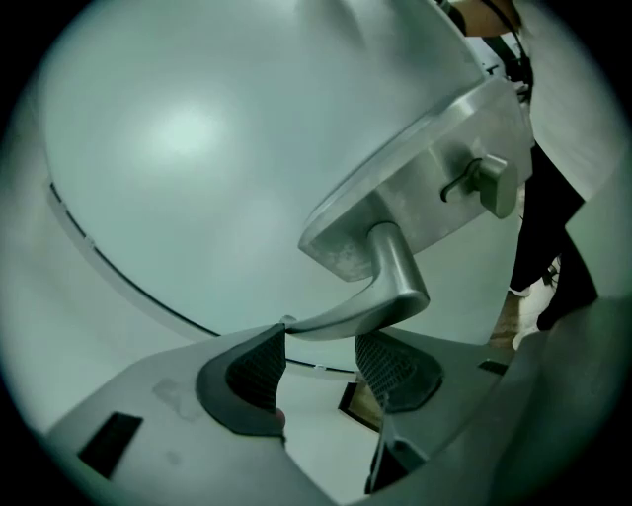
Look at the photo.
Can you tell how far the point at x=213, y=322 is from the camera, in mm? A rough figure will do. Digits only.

557

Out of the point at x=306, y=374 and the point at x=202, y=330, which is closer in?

point at x=202, y=330

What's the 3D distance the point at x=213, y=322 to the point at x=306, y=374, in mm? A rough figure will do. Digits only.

577

